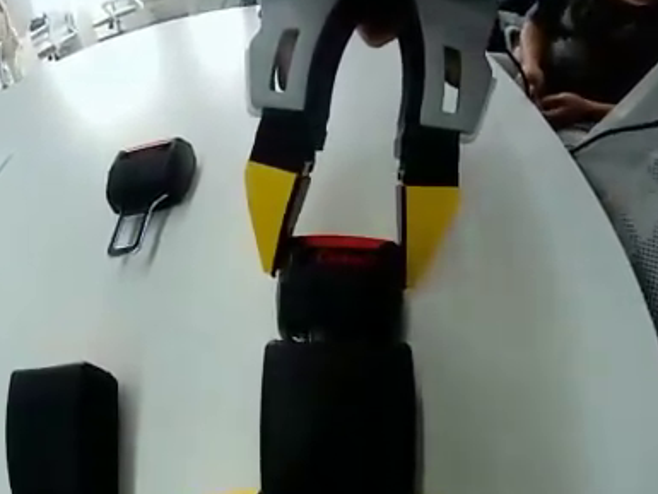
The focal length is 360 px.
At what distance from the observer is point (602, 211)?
0.20 m

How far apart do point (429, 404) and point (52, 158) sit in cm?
34.4

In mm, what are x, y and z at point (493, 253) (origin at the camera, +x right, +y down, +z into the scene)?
(82, 1, 170)

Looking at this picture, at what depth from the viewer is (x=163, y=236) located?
178 millimetres

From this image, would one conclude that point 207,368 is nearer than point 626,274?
Yes

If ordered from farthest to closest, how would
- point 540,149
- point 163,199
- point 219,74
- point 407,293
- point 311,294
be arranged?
1. point 219,74
2. point 540,149
3. point 163,199
4. point 407,293
5. point 311,294

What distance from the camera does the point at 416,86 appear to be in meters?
0.13

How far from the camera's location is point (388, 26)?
140mm

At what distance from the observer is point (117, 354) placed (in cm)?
13.6

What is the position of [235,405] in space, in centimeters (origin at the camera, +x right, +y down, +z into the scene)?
(-3.6, 5.8, 12.3)

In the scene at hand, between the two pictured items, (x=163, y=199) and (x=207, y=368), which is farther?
(x=163, y=199)

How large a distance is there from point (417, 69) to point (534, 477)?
165 millimetres

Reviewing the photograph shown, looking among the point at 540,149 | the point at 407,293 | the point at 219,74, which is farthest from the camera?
the point at 219,74

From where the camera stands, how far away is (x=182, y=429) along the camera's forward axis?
116 millimetres

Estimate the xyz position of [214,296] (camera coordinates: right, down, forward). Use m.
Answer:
(-0.051, 0.021, 0.154)

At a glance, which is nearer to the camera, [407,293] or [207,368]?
[207,368]

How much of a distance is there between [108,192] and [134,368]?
108 millimetres

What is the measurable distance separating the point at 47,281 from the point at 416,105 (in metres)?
0.21

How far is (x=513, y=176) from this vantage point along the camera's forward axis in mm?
211

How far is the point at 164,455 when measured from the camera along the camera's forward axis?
4.30 inches

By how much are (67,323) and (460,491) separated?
7.62 inches

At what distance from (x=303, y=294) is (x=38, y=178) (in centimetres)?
26.9

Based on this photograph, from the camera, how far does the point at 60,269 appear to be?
0.550 feet
